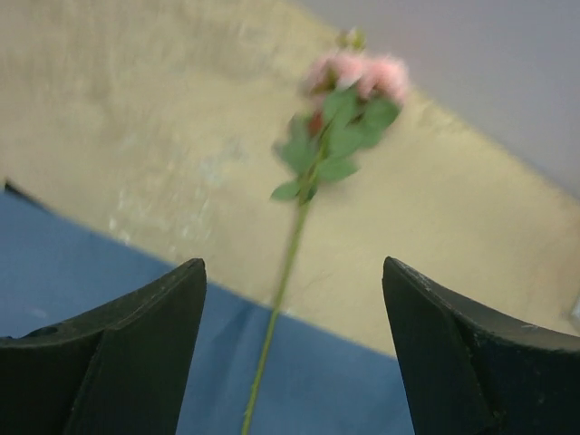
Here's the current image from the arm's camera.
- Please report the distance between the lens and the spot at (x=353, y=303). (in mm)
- 340 millimetres
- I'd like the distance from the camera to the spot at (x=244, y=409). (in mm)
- 276 millimetres
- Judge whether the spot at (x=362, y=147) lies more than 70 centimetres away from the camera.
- no
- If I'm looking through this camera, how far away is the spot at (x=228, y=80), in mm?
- 388 millimetres
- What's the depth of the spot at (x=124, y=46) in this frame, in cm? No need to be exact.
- 36 centimetres
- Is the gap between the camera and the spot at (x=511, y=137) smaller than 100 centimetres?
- yes
